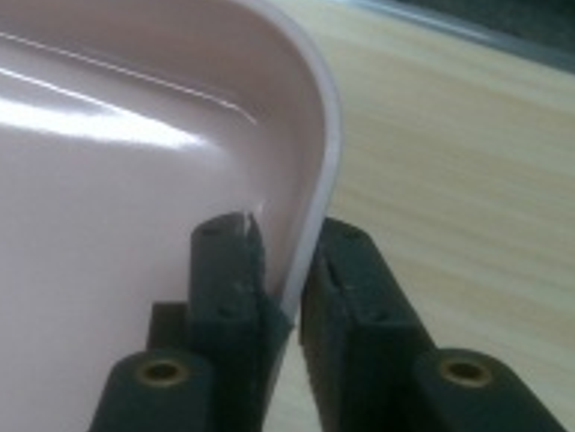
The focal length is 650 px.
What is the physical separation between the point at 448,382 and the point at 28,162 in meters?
0.122

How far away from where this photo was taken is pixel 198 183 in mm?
150

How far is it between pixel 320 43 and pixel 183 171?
182 mm

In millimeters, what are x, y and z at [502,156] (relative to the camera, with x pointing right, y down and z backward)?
(93, -26, -299)

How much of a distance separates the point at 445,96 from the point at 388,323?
250 mm

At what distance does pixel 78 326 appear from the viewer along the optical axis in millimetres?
138

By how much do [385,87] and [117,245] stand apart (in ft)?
0.631

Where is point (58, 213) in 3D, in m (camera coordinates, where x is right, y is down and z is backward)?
(-0.055, -0.001, -0.151)

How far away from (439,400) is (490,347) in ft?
0.669

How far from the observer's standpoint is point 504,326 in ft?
0.864

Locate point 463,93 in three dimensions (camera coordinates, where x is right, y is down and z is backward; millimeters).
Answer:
(80, -57, -311)

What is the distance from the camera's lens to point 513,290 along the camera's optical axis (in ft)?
0.887

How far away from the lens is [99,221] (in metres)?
0.150

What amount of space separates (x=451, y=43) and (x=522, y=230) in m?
0.101

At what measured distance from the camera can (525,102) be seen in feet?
1.030

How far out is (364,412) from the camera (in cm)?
7.7

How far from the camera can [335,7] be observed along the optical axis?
0.324 metres

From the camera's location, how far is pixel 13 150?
0.156 metres
